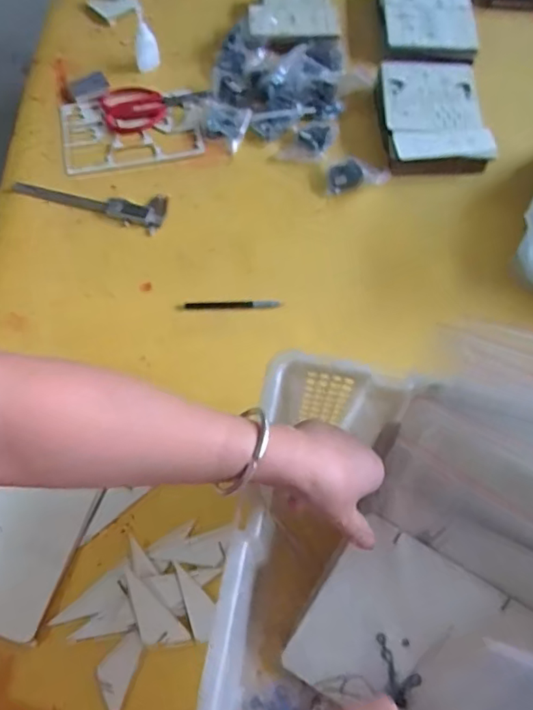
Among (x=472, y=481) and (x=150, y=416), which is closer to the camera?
(x=150, y=416)

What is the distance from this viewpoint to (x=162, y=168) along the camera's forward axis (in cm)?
83.5

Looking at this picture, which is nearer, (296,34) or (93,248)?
(93,248)

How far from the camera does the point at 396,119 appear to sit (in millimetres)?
811

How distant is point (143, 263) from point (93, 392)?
0.455 metres

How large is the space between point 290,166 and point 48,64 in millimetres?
487

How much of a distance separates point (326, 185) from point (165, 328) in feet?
1.073

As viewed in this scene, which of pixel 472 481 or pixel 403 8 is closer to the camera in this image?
pixel 472 481

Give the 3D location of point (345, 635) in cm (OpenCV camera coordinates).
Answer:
(7.5, 26.8, 52.0)

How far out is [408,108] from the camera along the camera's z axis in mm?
820

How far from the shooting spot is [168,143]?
0.851 m

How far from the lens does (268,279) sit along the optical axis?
2.417ft

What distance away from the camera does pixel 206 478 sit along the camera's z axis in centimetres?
37.7

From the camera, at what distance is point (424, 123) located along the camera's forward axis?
31.83 inches

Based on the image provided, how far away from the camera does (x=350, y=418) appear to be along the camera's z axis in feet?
1.863

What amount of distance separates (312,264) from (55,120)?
492 mm

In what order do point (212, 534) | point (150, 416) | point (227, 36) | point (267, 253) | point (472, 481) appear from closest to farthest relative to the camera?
point (150, 416)
point (472, 481)
point (212, 534)
point (267, 253)
point (227, 36)

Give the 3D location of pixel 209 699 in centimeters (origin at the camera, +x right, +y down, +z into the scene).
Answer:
(-4.2, 25.1, 39.6)

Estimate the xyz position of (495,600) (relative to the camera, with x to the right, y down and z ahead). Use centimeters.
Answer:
(20.6, 22.0, 48.8)

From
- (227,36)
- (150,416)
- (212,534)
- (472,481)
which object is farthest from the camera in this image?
(227,36)

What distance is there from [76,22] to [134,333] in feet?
2.217

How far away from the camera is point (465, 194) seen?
79.0 centimetres

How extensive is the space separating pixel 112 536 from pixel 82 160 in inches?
22.27
